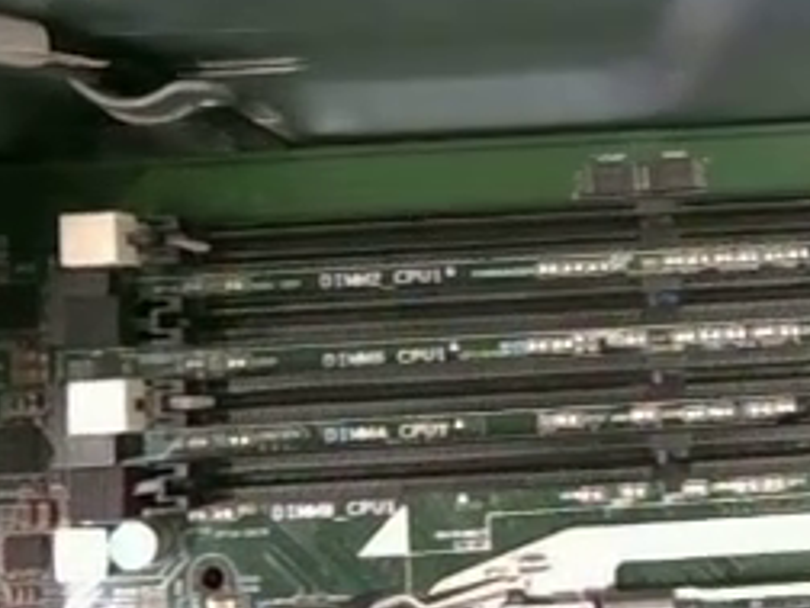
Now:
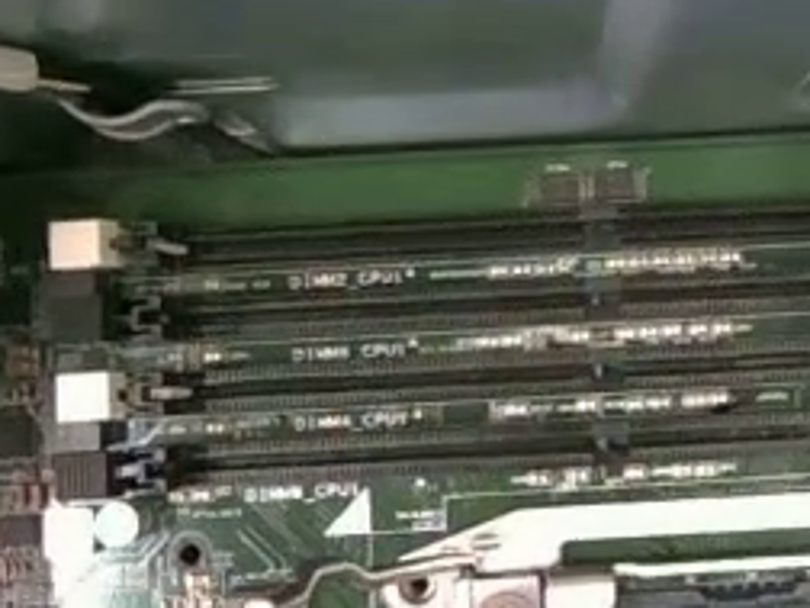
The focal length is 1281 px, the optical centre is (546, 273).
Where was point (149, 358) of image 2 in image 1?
[168, 364]
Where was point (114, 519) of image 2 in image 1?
[129, 540]
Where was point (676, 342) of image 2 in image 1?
[739, 346]
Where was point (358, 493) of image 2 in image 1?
[394, 511]
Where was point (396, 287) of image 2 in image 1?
[436, 287]
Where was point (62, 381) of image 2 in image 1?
[74, 389]
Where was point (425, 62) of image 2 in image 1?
[476, 37]
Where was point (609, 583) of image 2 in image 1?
out of view
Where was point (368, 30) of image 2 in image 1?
out of view
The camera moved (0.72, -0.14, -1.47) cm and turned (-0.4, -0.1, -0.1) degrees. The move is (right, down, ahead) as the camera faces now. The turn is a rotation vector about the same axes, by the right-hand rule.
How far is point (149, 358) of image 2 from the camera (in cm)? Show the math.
Match in image 1: (168, 364)
Lens distortion: small
Without the rotation = (168, 364) rotated by (0.4, 0.1, 0.1) degrees = (170, 354)
Disparity in x = 170 − 149 = 21 px
Pixels from centre = 170 − 546 = -376 px
Depth = (focal length × move right − pixels from centre × move ahead) ÷ disparity = (1281 × 0.72 − (-376) × (-1.47)) ÷ 21 = (922.32 − 552.72) ÷ 21 = 369.6 ÷ 21 = 17.6 cm
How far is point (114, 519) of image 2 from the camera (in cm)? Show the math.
Match in image 1: (129, 540)
Lens distortion: small
Without the rotation = (129, 540) rotated by (0.4, 0.1, 0.1) degrees = (132, 530)
Disparity in x = 132 − 114 = 18 px
Pixels from centre = 132 − 546 = -414 px
Depth = (focal length × move right − pixels from centre × move ahead) ÷ disparity = (1281 × 0.72 − (-414) × (-1.47)) ÷ 18 = (922.32 − 608.58) ÷ 18 = 313.74 ÷ 18 = 17.4 cm
